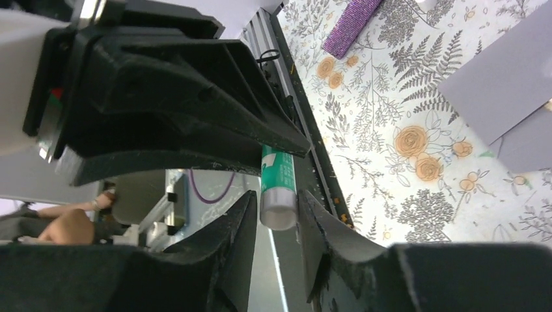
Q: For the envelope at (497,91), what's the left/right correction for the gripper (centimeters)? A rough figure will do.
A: right by 22 cm
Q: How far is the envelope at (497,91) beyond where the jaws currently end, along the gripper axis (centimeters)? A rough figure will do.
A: about 15 cm
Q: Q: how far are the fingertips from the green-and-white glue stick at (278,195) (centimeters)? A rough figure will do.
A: about 1 cm
